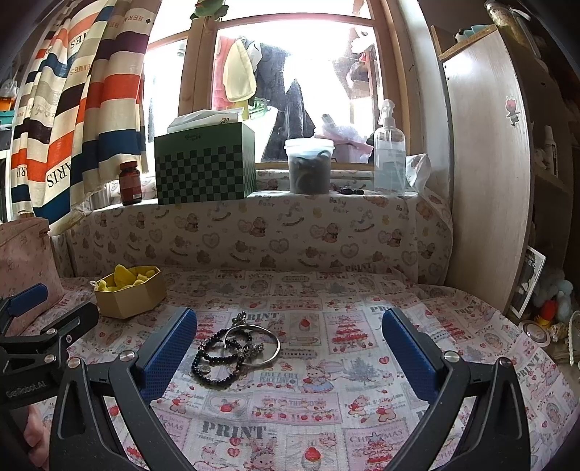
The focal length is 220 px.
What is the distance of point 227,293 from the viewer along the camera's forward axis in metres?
0.33

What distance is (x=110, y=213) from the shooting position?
393mm

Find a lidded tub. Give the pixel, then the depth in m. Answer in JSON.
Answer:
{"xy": [308, 167], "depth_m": 0.385}

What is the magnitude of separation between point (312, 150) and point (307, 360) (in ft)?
1.09

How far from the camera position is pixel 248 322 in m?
0.27

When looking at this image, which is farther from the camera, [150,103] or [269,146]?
[269,146]

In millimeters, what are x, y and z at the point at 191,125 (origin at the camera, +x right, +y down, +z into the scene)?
(-182, -222, 343)

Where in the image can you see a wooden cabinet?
[486, 174]

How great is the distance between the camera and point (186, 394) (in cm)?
15.1

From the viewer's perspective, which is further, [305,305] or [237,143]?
[237,143]

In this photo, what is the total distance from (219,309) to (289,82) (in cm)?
90.5

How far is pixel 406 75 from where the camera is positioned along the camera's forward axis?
1.270 feet

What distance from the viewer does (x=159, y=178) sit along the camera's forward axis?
0.35m

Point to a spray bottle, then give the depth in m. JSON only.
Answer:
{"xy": [390, 152], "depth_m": 0.399}

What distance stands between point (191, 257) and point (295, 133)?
1.900 feet

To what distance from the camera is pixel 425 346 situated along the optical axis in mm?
68

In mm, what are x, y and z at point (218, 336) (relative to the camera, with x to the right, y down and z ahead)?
(-84, 108, 236)

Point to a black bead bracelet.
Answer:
(221, 353)

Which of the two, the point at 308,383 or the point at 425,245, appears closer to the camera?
the point at 308,383

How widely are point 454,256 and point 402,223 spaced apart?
13.5 cm

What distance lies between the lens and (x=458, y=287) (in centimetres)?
33.8

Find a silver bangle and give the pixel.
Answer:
(259, 344)
